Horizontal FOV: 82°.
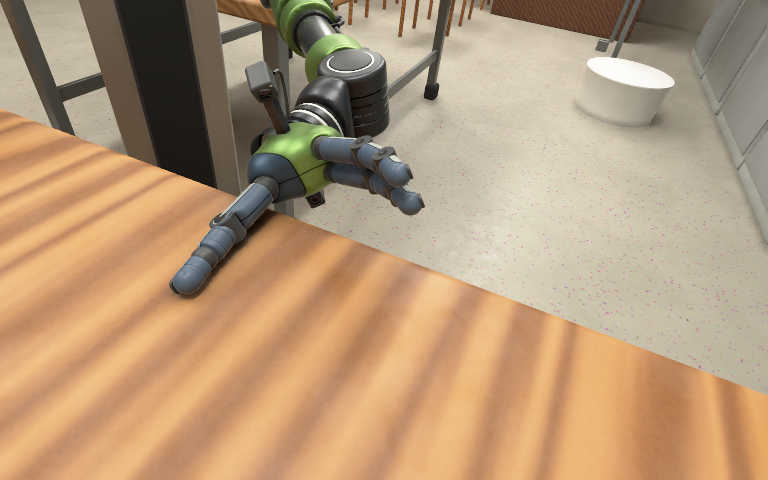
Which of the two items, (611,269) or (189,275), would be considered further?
(611,269)

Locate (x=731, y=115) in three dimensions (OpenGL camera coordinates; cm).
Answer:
(234.0, 83.8, -295.7)

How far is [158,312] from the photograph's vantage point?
0.28m

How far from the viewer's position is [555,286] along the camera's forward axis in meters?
1.70

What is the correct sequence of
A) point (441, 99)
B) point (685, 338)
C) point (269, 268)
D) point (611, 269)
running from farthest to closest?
point (441, 99) → point (611, 269) → point (685, 338) → point (269, 268)

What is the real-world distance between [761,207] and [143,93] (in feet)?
9.01

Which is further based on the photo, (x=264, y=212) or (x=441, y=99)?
(x=441, y=99)

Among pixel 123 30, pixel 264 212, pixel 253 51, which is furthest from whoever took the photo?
pixel 253 51

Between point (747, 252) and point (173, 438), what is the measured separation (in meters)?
2.51

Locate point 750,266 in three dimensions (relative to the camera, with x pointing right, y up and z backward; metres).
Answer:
(1.608, -0.116, -1.926)

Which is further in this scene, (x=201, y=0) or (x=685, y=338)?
(x=685, y=338)

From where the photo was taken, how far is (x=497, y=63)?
3.70 metres

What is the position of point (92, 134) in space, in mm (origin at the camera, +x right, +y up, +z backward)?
(-1451, 525, -2185)

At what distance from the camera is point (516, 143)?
259.9 cm

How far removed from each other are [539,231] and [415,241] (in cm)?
58.3

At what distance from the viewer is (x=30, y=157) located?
0.40m

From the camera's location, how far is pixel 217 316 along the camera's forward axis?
287mm

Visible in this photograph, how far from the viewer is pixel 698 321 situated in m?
1.64

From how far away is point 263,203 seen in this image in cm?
35.1

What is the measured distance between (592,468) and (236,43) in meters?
3.79

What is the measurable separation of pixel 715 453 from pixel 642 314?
1.59 metres

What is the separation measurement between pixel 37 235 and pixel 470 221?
176.1 centimetres

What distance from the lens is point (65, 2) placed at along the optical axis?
3.73 metres
